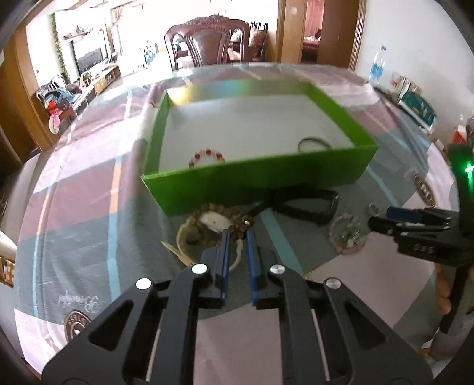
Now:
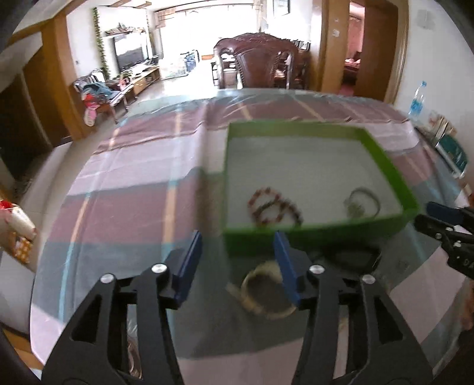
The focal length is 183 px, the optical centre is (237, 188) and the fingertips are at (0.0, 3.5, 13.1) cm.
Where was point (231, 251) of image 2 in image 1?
[164, 206]
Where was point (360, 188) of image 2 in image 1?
[309, 137]
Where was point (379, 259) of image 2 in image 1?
[337, 200]
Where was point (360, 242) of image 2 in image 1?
[312, 187]
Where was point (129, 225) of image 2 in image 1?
[82, 205]
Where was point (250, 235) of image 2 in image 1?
[177, 181]
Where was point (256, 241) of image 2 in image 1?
[189, 195]
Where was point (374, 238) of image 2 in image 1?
[330, 185]
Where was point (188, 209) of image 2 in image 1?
[130, 178]
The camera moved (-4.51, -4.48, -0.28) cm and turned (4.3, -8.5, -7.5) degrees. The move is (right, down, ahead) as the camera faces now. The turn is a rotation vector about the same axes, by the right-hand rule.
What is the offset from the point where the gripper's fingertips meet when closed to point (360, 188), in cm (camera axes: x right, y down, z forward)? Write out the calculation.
Match in image 1: (309, 137)
Lens distortion: too large to triangulate
Estimated depth: about 27.2 cm
Right of the camera: about 22.1 cm
Down from the camera: about 0.1 cm
Offset = (right, down, depth) - fingertips = (22.1, 0.1, 27.2) - (0.0, 3.5, 13.1) = (22.1, -3.4, 14.1) cm
Between the fingers? no
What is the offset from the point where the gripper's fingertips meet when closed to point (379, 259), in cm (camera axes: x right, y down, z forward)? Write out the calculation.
Match in image 1: (337, 200)
Lens distortion: too large to triangulate
Estimated depth: about 16.2 cm
Right of the camera: about 17.7 cm
Down from the camera: about 8.9 cm
Offset = (right, down, depth) - fingertips = (17.7, 8.9, 16.2) - (0.0, 3.5, 13.1) = (17.7, 5.4, 3.1) cm
Between the fingers? no
